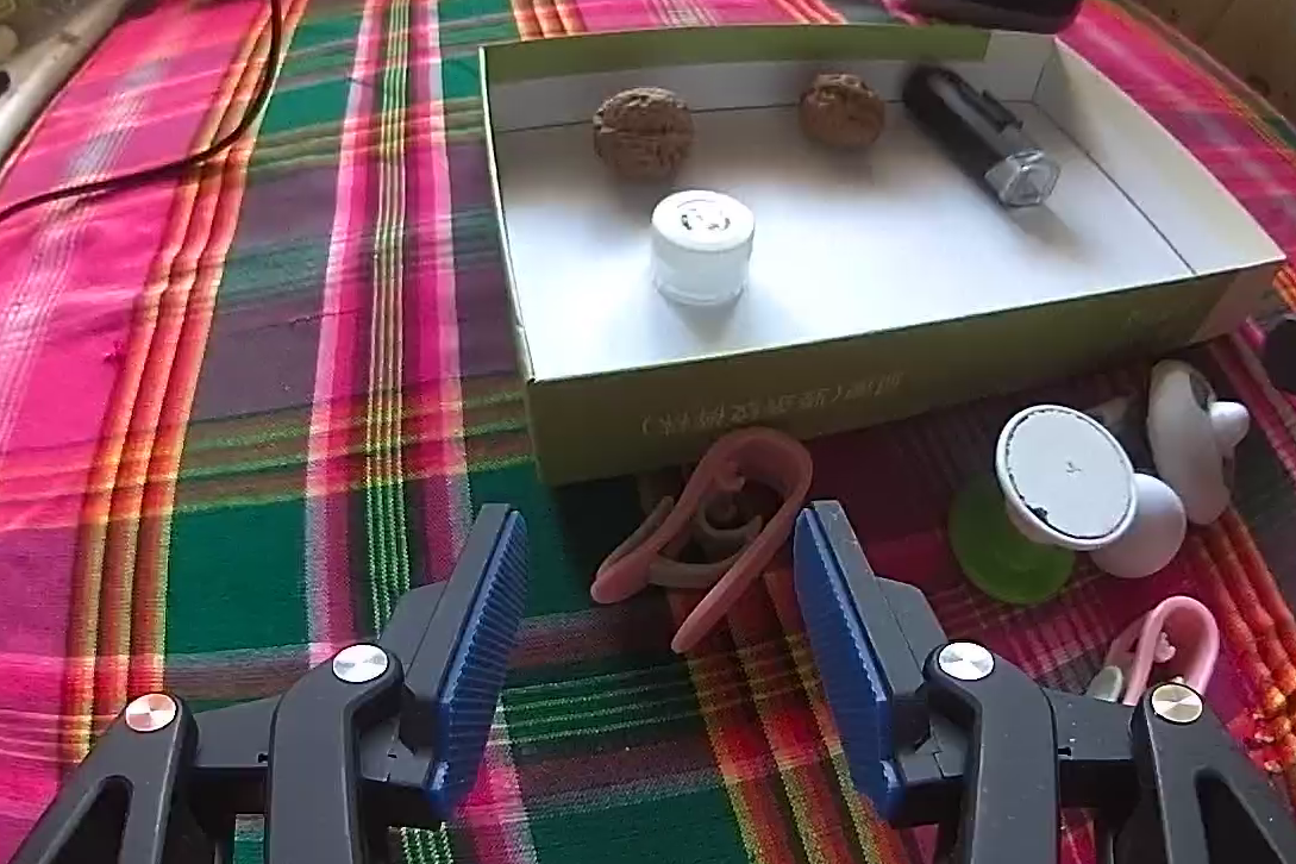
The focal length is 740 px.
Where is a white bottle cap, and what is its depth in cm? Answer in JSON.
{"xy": [701, 231], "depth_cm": 18.4}
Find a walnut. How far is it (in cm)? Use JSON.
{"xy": [642, 129], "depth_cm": 21.2}
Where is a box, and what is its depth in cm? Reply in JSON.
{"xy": [893, 295], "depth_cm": 20.0}
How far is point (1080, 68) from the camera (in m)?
0.255
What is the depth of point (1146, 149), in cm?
23.1
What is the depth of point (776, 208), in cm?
22.3
